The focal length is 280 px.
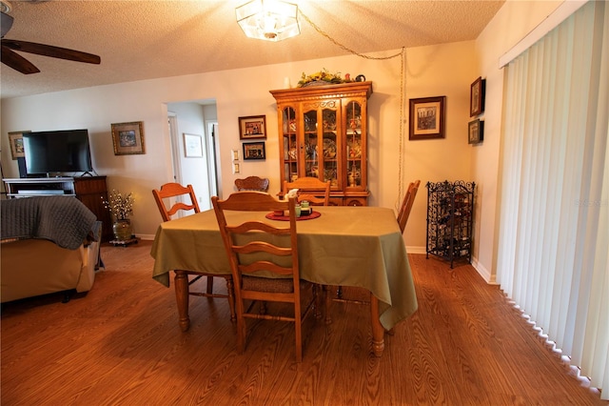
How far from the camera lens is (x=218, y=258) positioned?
5.63 feet

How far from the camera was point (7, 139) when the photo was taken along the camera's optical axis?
4.90m

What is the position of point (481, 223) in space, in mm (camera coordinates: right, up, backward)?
(1744, -201, -2789)

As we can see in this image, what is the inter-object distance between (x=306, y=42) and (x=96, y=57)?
1.89 meters

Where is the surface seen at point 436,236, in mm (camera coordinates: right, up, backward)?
(1489, -382, -3207)

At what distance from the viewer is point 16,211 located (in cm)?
211

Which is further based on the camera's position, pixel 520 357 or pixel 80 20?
pixel 80 20

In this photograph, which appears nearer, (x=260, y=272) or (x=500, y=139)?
(x=260, y=272)

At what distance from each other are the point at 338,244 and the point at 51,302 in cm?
264

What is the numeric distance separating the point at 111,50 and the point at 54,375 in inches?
118

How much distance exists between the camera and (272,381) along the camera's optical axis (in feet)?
4.85

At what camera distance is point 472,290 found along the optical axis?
2.42 metres

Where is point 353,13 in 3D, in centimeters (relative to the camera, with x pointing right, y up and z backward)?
(42, 161, -241)

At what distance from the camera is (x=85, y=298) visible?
2.51m

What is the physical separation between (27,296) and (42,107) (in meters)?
3.80

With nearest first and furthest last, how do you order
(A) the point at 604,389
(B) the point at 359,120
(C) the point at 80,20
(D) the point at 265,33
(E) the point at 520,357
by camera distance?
(A) the point at 604,389
(E) the point at 520,357
(D) the point at 265,33
(C) the point at 80,20
(B) the point at 359,120

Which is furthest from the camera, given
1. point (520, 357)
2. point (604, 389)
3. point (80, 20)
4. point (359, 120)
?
point (359, 120)

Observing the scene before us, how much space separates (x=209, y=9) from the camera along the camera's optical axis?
2.27 m

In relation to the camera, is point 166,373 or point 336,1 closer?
point 166,373

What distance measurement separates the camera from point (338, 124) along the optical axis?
10.5ft

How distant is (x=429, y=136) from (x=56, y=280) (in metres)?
3.91

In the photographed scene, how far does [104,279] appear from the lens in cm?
292

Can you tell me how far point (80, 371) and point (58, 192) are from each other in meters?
3.54
